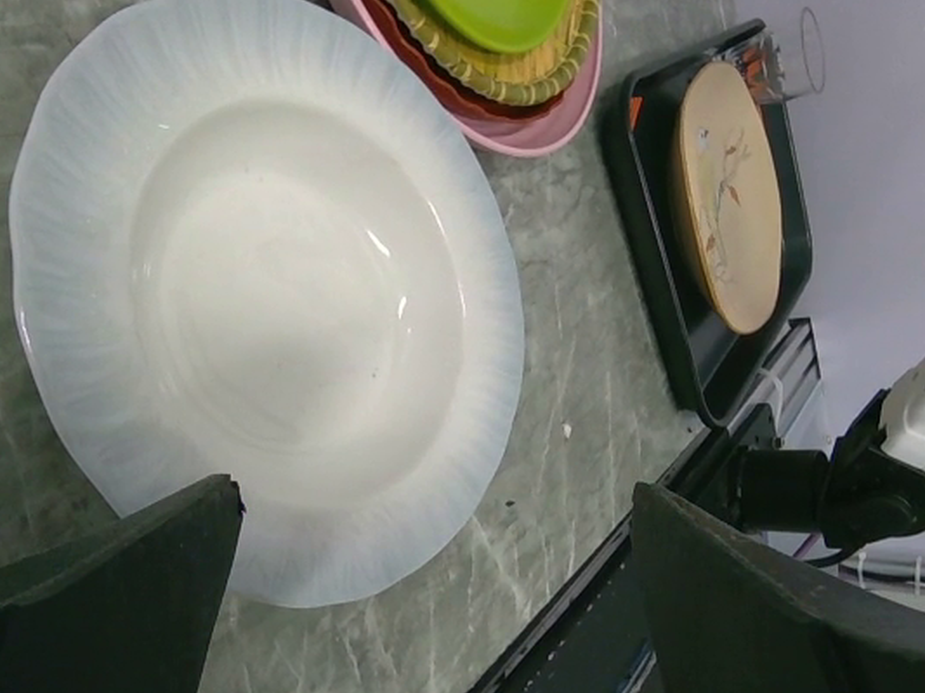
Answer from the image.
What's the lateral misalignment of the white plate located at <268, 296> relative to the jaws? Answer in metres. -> Left by 0.060 metres
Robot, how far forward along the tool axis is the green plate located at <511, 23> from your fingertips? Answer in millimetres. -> 238 millimetres
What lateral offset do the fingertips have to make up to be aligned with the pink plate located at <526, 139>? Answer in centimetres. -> Right by 3.3 centimetres
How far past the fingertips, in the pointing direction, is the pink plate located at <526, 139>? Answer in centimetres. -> 21.0 centimetres
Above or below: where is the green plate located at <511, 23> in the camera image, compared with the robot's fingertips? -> Above
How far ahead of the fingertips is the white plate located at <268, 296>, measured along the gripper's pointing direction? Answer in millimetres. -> 92 millimetres
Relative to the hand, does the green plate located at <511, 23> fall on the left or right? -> Right
